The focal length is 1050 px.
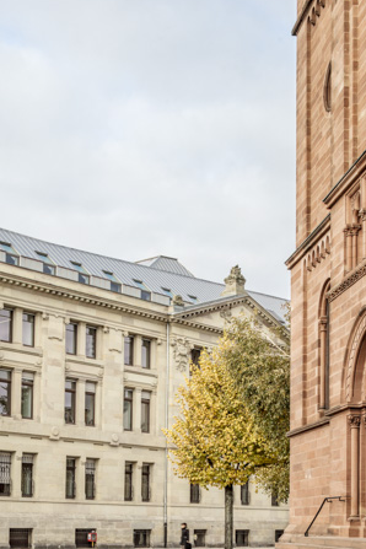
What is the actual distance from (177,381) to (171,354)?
174 cm

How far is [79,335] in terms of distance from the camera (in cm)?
5941

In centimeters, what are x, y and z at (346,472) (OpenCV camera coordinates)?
(333, 402, 2124)

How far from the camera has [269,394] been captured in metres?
36.2

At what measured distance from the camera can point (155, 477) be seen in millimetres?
63382

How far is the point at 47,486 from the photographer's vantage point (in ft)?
184

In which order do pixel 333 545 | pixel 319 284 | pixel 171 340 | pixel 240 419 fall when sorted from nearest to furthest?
pixel 333 545 → pixel 319 284 → pixel 240 419 → pixel 171 340

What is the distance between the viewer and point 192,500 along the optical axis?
215ft

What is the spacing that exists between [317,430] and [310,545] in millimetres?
4247

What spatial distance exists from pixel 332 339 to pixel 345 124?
15.6ft

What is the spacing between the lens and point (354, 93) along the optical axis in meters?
22.9

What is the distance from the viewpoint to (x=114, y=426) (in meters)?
60.8

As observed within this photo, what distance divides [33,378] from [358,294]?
1482 inches

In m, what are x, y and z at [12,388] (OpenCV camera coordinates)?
(-8.96, 6.02, 55.04)

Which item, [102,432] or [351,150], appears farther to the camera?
[102,432]

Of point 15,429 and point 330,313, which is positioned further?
point 15,429

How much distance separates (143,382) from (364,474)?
43.0 meters

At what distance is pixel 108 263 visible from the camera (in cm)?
6835

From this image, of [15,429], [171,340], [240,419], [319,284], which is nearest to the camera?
[319,284]

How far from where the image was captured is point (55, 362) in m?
57.4

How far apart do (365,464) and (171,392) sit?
146 ft

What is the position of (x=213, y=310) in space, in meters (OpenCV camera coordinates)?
(1.98, 2.34, 68.75)

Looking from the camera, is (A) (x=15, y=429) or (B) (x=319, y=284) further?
(A) (x=15, y=429)
